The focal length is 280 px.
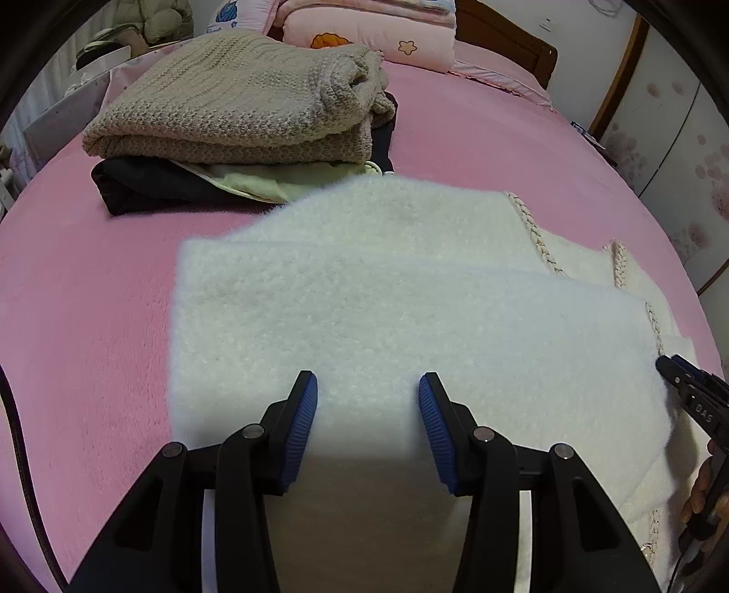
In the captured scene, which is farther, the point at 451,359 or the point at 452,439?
the point at 451,359

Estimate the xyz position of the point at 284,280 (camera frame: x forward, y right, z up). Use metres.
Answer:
(0.123, -0.035, 0.013)

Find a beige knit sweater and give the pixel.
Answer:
(241, 105)

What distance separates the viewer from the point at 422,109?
338 mm

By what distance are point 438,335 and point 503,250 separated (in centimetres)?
8.5

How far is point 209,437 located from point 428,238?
148 mm

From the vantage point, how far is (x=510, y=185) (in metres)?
0.234

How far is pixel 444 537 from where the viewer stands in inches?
3.27

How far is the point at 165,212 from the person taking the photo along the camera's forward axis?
0.141 m

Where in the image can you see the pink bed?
(82, 292)

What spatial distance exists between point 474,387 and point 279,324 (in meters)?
0.089

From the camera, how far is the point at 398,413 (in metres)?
0.105

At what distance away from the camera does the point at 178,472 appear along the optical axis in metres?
0.051

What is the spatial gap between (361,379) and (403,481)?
45mm

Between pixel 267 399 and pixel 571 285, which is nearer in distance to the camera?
pixel 267 399

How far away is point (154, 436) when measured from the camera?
80 mm

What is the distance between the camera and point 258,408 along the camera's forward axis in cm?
9.7

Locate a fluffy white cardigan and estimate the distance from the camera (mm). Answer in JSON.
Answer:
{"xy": [387, 292], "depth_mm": 132}

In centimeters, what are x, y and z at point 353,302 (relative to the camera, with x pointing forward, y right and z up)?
(12.5, -0.4, 0.3)

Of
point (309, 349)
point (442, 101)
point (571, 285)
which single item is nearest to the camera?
point (309, 349)
